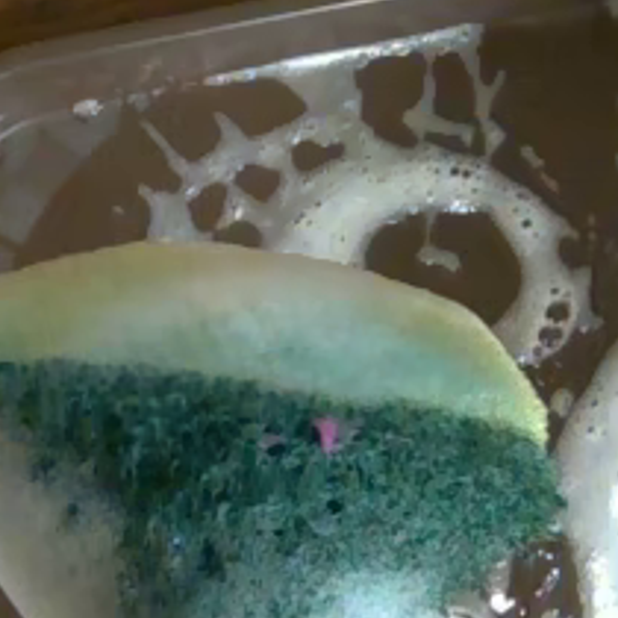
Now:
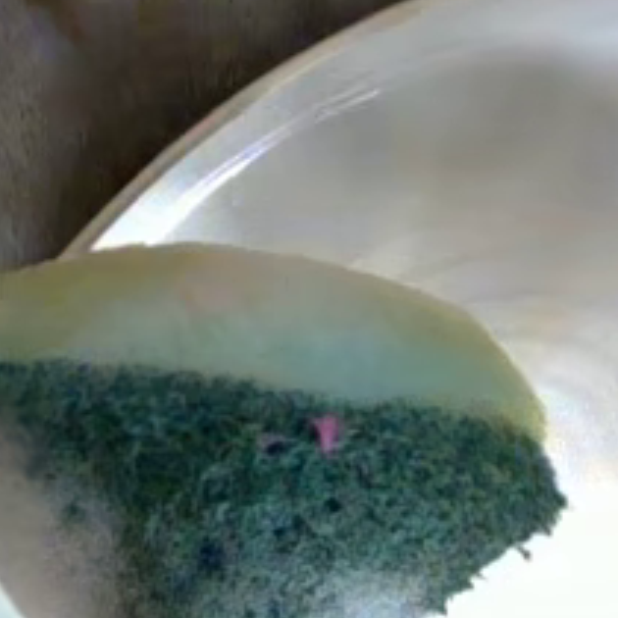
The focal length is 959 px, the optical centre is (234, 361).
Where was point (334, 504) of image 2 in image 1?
moved
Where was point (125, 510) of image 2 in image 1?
moved
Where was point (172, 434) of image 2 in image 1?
moved
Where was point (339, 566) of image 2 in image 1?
moved
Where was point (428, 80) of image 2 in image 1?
hidden
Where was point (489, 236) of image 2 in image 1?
hidden
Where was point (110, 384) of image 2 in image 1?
moved
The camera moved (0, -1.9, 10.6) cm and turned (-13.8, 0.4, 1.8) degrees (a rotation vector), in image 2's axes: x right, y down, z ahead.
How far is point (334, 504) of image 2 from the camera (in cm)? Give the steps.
In image 1: it moved, so can't triangulate
Depth by eye ≈ 7.8 cm
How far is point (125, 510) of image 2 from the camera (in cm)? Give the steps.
In image 1: it moved, so can't triangulate
Depth by eye ≈ 7.6 cm
